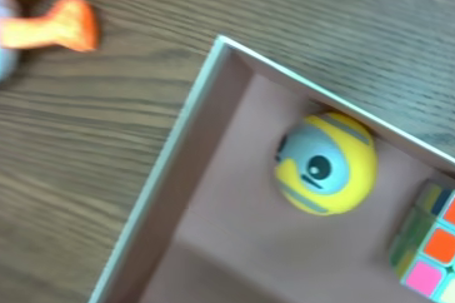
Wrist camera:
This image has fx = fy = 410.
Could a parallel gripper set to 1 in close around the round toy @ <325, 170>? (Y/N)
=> N
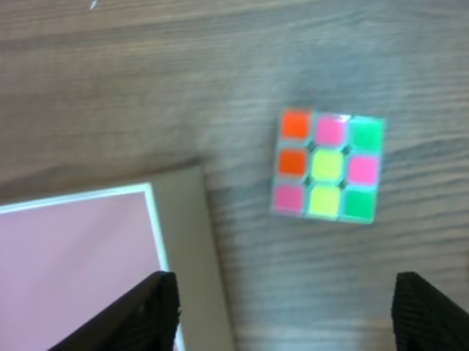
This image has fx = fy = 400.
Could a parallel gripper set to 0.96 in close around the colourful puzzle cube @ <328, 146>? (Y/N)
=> N
